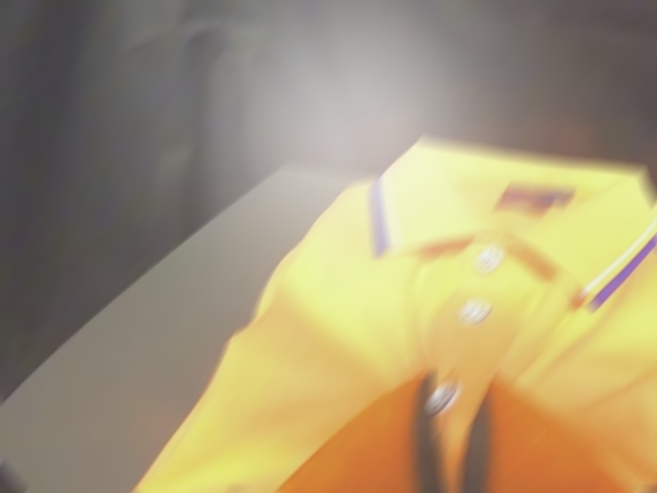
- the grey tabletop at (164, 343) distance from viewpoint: 259 mm.
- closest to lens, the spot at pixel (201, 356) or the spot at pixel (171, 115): The spot at pixel (201, 356).
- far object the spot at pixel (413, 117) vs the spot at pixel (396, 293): The spot at pixel (413, 117).
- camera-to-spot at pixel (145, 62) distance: 660 mm.
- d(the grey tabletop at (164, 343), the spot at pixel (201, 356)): 30 mm.
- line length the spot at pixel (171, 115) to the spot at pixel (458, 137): 511 mm.
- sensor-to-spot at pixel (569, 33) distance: 480 mm.
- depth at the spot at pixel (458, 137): 685 mm.
